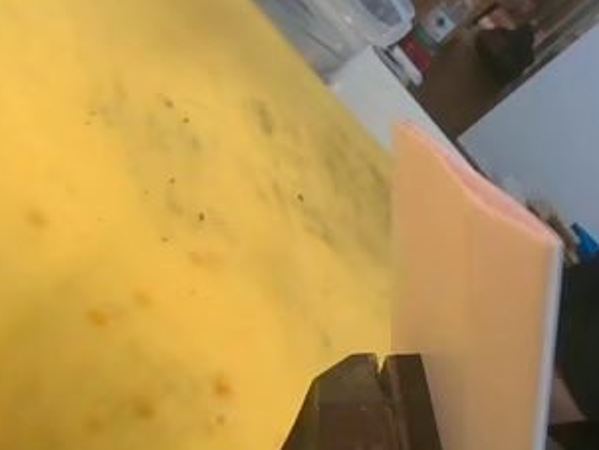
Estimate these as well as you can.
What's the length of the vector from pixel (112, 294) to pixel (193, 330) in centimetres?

2.6 centimetres

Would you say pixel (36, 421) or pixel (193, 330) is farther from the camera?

Pixel (193, 330)

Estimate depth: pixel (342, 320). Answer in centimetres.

28.0 centimetres

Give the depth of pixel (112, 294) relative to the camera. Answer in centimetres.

19.8 centimetres

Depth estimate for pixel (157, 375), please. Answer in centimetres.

19.1 centimetres

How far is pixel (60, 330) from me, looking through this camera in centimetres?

17.7 centimetres

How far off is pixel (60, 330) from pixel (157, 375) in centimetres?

2.7 centimetres

